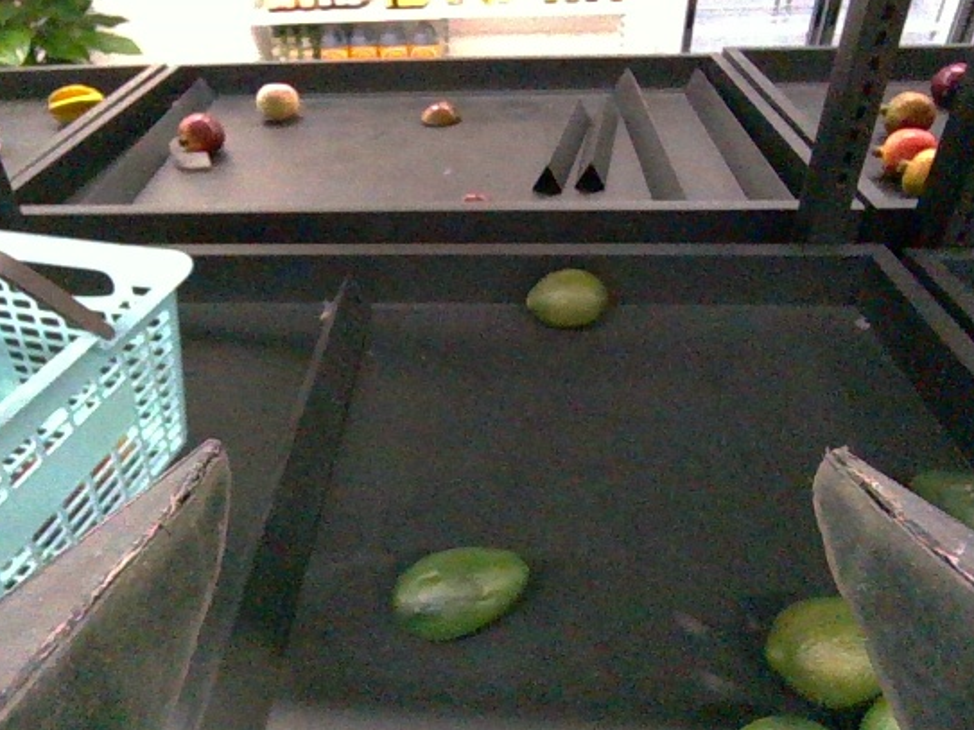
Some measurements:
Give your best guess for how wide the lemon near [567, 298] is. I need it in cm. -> Somewhere near 9.1 centimetres.
